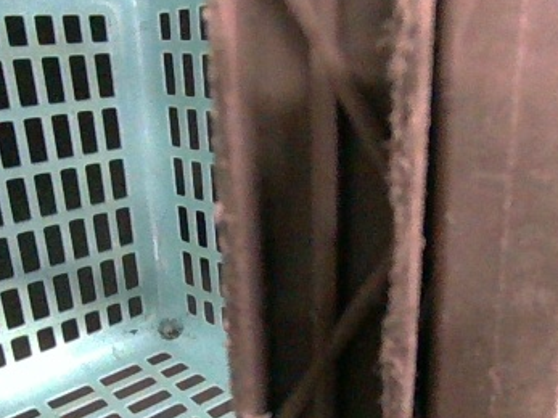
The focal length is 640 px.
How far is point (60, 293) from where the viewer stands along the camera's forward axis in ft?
0.640

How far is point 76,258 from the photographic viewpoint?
0.647ft

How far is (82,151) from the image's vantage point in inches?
7.82

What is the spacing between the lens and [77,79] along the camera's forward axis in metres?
0.205

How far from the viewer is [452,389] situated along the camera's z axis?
1.77 inches

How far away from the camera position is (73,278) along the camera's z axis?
0.197 metres

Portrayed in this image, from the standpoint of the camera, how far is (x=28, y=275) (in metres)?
0.187
